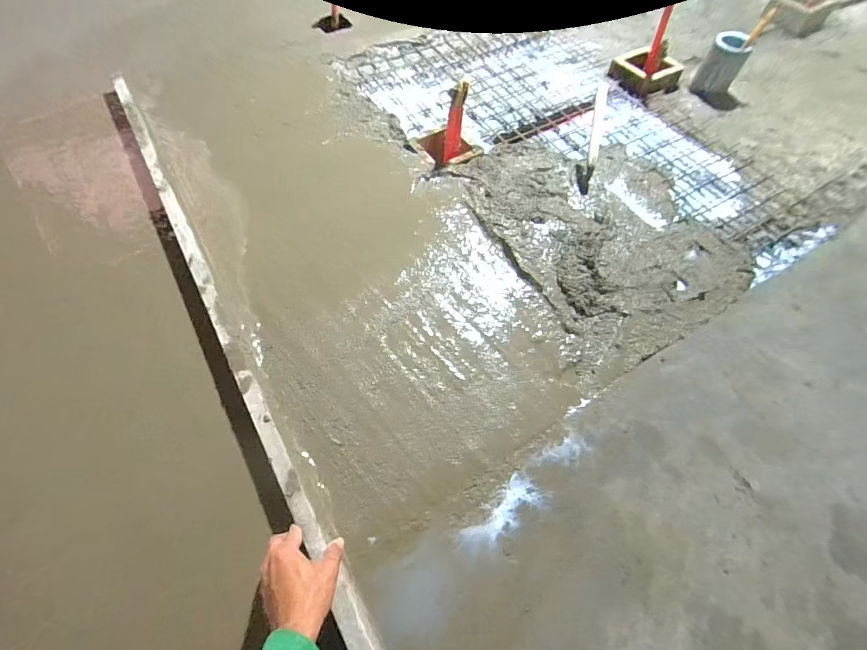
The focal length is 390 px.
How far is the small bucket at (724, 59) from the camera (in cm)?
109.2
